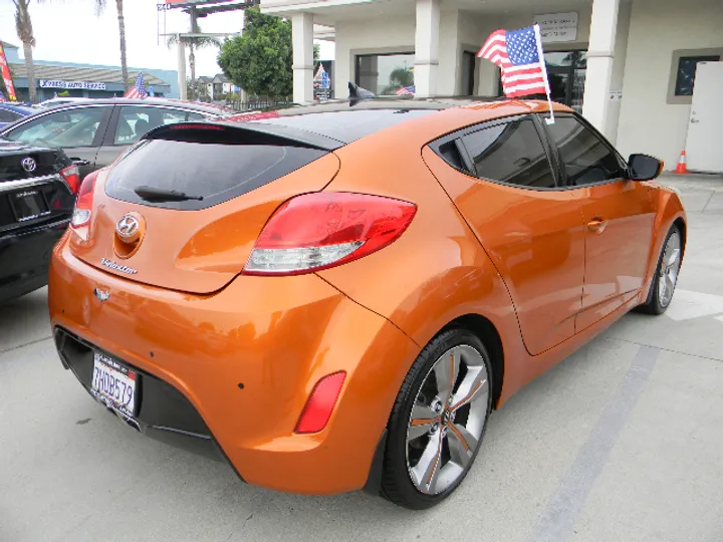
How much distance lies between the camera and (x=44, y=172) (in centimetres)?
389

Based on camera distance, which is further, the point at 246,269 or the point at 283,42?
the point at 283,42

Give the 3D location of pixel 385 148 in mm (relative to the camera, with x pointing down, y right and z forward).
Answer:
(-433, 83, 2053)

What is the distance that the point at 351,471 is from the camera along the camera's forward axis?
183 centimetres

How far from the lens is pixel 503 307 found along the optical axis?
2.26 m

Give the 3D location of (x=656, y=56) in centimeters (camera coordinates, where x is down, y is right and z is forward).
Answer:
(-473, 650, 1285)

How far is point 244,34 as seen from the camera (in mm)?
38938

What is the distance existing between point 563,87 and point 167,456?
47.3ft

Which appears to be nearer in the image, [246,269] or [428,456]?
[246,269]

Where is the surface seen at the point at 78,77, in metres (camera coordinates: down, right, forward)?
(-18.93, -27.69, 57.06)

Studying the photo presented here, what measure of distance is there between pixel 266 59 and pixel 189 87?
114 ft

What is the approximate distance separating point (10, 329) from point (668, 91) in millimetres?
13576

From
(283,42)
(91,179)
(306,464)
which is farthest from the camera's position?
(283,42)

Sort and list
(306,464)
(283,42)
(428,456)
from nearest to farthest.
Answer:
(306,464) < (428,456) < (283,42)

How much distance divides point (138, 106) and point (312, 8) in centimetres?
951

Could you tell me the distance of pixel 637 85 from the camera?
13.2 meters

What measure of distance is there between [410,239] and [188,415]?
0.91 metres

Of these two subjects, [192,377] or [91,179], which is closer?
[192,377]

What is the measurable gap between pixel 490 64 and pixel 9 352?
14.3m

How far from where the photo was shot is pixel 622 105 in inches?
534

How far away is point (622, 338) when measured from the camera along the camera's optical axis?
12.8ft

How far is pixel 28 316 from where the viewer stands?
427 cm

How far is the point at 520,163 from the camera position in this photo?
101 inches
